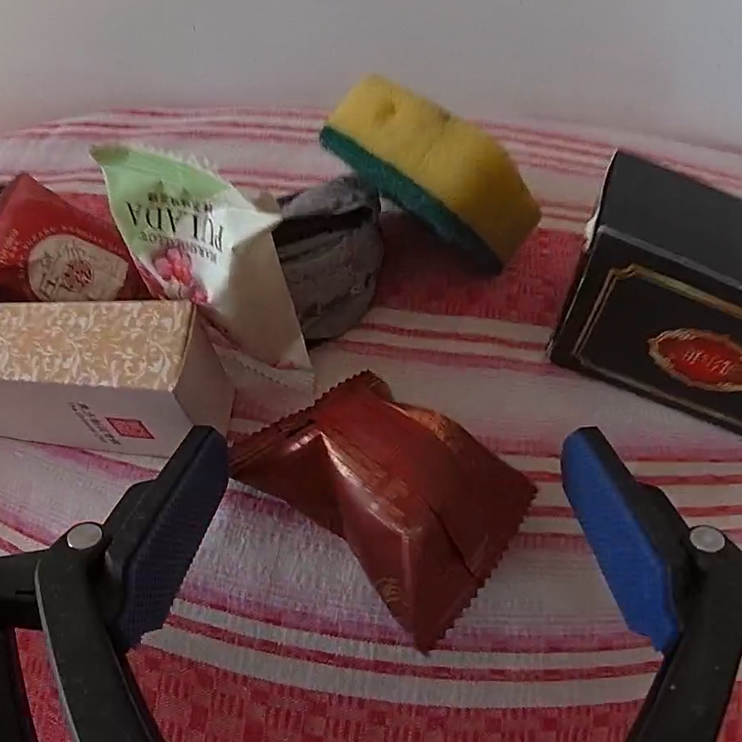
Could you tell me how long the sponge at (426,158) is in the real world?
Answer:
About 8.2 centimetres.
Tell me if the sponge at (426,158) would slide into a 5.5 centimetres opening without touching the sides. (yes/no)
Answer:
Yes.
